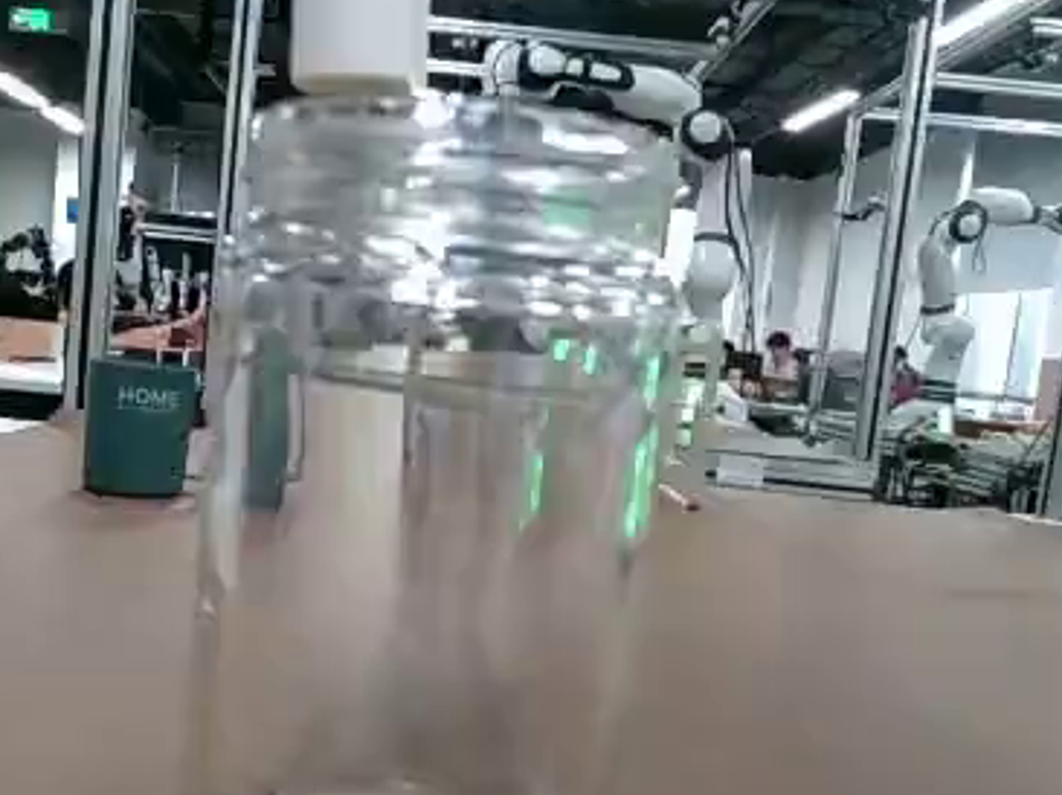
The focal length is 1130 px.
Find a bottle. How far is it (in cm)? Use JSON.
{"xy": [445, 320], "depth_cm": 12.4}
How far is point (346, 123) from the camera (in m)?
0.13
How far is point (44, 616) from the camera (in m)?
0.50
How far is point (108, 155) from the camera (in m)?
1.31
